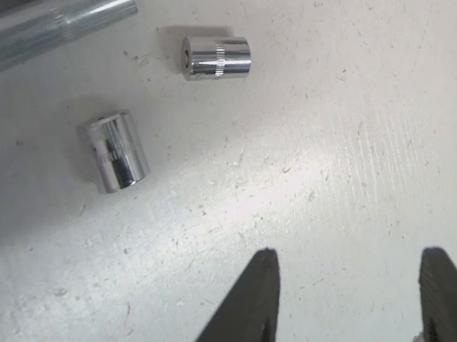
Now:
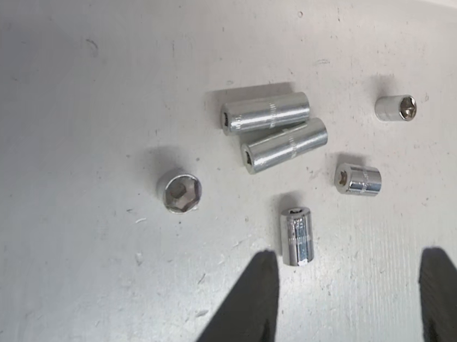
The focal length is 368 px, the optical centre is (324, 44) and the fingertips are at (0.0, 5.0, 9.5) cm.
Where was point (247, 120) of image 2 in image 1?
out of view
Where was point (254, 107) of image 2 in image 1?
out of view
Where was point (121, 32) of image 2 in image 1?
out of view
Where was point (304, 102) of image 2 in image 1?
out of view
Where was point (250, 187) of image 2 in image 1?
[11, 94]
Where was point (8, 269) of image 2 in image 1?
out of view
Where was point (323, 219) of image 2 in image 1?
[173, 120]
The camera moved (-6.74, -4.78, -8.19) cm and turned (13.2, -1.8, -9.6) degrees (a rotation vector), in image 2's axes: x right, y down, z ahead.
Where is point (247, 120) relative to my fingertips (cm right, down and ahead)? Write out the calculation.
Match in image 1: out of view, so can't triangulate
Estimated depth ≈ 19.5 cm
Right of the camera ≈ -4.1 cm
Down from the camera ≈ 3.8 cm
Offset = (right, down, depth) - fingertips = (-4.1, 3.8, 19.5) - (0.0, 5.0, 9.5) = (-4.1, -1.2, 10.0) cm
Would closing now pinch that exact spot? no
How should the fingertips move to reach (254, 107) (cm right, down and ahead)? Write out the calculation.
Match in image 1: out of view, so can't triangulate
Estimated depth ≈ 19.8 cm
Right of the camera ≈ -3.8 cm
Down from the camera ≈ 3.2 cm
Offset = (right, down, depth) - fingertips = (-3.8, 3.2, 19.8) - (0.0, 5.0, 9.5) = (-3.8, -1.8, 10.3) cm
Would closing now pinch that exact spot? no
